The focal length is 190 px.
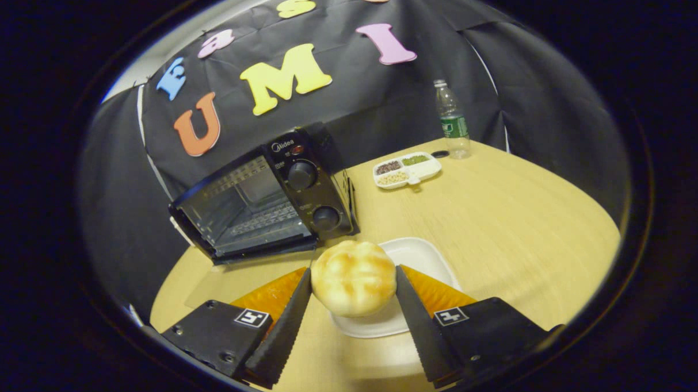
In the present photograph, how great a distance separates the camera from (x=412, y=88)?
1.918 feet

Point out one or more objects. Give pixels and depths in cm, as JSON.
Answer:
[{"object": "desk", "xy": [499, 216], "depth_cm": 20.6}, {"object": "bun", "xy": [353, 277], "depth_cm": 11.7}, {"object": "white plate", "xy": [419, 257], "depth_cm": 21.6}]

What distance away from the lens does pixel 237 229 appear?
35.3 cm

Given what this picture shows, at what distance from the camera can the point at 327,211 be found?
26.2cm

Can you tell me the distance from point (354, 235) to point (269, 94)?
69.4cm

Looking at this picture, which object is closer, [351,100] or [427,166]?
[427,166]

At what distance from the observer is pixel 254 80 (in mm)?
548

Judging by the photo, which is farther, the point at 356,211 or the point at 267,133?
the point at 267,133

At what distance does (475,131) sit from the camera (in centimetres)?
64.2

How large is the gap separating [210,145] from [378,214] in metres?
0.836

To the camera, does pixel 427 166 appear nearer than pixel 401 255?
No

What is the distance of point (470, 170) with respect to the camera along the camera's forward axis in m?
0.344

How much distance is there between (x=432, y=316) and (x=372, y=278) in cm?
5.5

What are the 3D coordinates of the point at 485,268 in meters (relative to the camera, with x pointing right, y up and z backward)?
(0.159, -0.095, -0.154)

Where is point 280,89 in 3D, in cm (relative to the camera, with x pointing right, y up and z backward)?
(-27.4, 48.3, -58.4)

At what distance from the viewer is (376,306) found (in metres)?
0.104

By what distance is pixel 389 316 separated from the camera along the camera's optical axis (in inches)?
5.92

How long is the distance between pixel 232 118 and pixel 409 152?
74.2 centimetres
